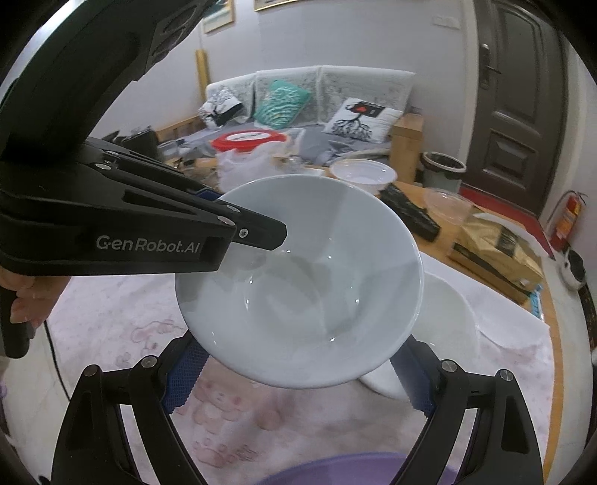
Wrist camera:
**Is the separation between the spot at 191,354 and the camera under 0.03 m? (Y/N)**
N

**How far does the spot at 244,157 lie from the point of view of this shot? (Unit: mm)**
407 mm

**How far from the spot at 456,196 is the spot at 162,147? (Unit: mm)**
752 mm

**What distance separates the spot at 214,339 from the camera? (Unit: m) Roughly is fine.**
0.09 m

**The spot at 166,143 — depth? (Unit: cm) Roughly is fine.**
49 cm

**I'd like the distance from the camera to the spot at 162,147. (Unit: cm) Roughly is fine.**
49 cm

